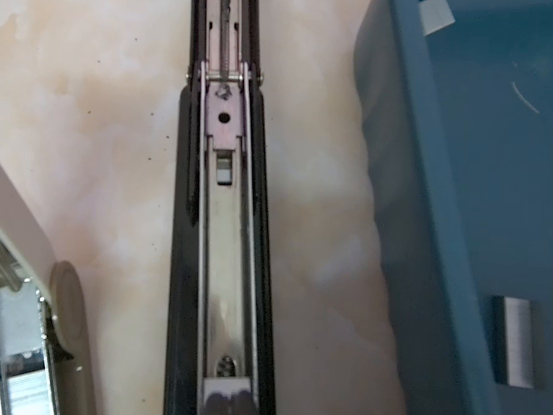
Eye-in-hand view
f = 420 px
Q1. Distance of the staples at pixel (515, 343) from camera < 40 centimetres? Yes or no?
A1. Yes

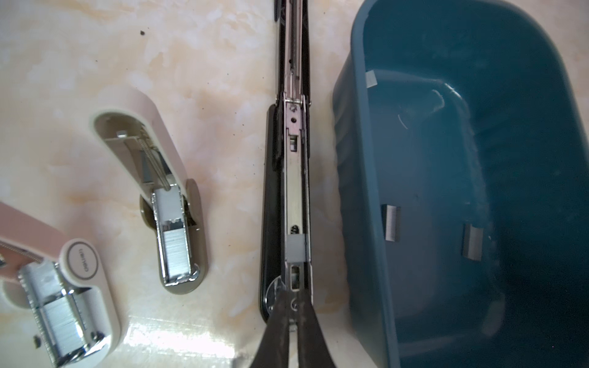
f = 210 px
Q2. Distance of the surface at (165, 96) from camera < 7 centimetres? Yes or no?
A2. No

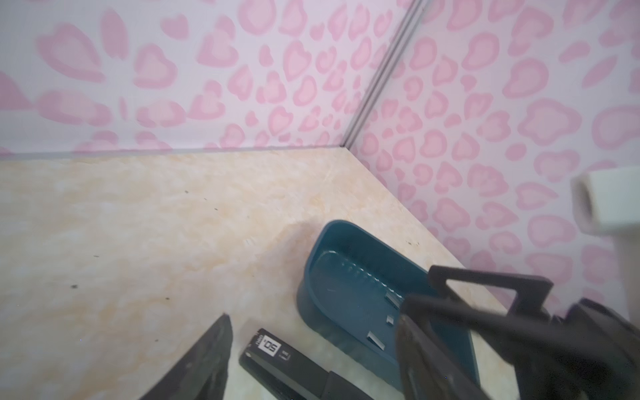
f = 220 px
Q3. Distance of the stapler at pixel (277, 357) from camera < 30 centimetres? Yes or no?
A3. Yes

